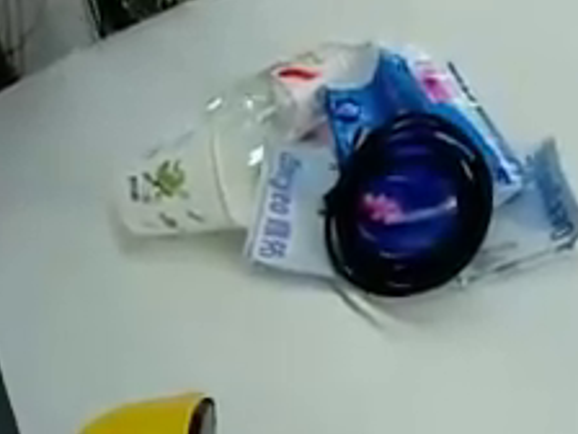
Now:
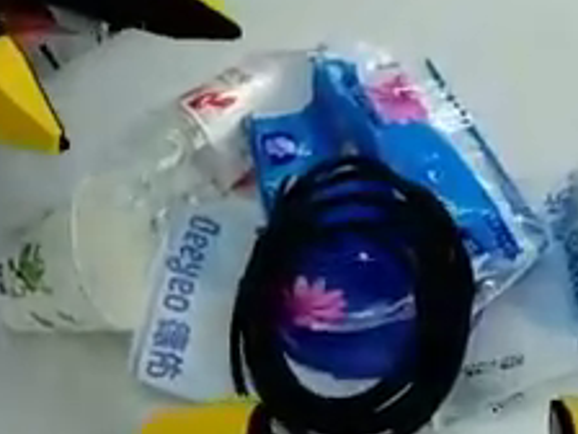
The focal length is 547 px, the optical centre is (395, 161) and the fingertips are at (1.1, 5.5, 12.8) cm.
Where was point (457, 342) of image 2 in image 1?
[480, 230]
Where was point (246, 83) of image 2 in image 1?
[321, 64]
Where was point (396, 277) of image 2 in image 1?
[445, 189]
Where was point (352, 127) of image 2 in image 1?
[404, 100]
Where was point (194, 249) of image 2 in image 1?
[287, 174]
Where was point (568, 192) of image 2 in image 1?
[541, 152]
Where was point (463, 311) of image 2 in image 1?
[485, 211]
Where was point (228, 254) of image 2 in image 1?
[312, 179]
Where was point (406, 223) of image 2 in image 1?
[455, 155]
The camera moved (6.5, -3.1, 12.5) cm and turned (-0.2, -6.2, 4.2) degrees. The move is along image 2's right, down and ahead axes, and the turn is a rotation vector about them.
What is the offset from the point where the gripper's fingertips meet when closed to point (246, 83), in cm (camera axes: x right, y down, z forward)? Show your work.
In image 1: (321, 64)
Lens distortion: small
Without the rotation = (321, 64) rotated by (0.2, 6.2, -4.2) degrees = (374, 66)
Parallax in x = 374 - 246 = 128 px
Pixels from centre = 374 - 395 = -21 px
Depth = (focal length * move right - pixels from centre * move ahead) / parallax = (547 * 6.5 - (-21) * 12.5) / 128 = (3555.5 - (-262.5)) / 128 = 3818 / 128 = 29.8 cm
Right of the camera: about -8.4 cm
Down from the camera: about -4.4 cm
From the fingertips = (right, down, depth) - fingertips = (-8.4, -4.4, 29.8) - (1.1, 5.5, 12.8) = (-9.5, -9.9, 17.0) cm
Between the fingers? no
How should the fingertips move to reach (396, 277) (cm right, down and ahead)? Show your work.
In image 1: (445, 189)
Lens distortion: small
Without the rotation = (445, 189) rotated by (0.2, 6.2, -4.2) degrees = (507, 182)
Parallax in x = 507 - 396 = 111 px
Pixels from centre = 507 - 395 = 112 px
Depth = (focal length * move right - pixels from centre * move ahead) / parallax = (547 * 6.5 - 112 * 12.5) / 111 = (3555.5 - 1400) / 111 = 2155.5 / 111 = 19.4 cm
Right of the camera = (x - centre x) * depth / focal length = (396 - 395) * 19.4 / 547 = 0.0 cm
Down from the camera = (y - centre y) * depth / focal length = (277 - 161) * 19.4 / 547 = 4.1 cm
From the fingertips = (right, down, depth) - fingertips = (0.0, 4.1, 19.4) - (1.1, 5.5, 12.8) = (-1.1, -1.4, 6.6) cm
Between the fingers? no
